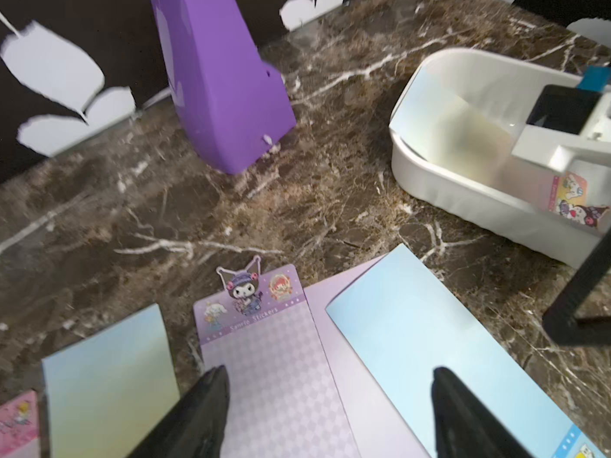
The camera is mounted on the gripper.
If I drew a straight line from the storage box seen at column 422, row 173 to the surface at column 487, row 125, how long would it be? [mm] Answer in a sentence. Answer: The 3D distance between the storage box seen at column 422, row 173 and the surface at column 487, row 125 comes to 143 millimetres.
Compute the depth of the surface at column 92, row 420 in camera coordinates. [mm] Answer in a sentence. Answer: The estimated depth of the surface at column 92, row 420 from the camera is 241 millimetres.
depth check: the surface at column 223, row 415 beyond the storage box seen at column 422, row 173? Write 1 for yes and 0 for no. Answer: 0
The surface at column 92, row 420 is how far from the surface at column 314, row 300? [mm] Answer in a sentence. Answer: A straight line from the surface at column 314, row 300 to the surface at column 92, row 420 would be 190 millimetres long.
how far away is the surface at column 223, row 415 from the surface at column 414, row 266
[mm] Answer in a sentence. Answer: The distance separating the surface at column 414, row 266 and the surface at column 223, row 415 is roughly 213 millimetres.
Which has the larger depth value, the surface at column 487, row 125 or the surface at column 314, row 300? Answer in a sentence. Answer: Of the two, the surface at column 487, row 125 and the surface at column 314, row 300, the farther is the surface at column 487, row 125.
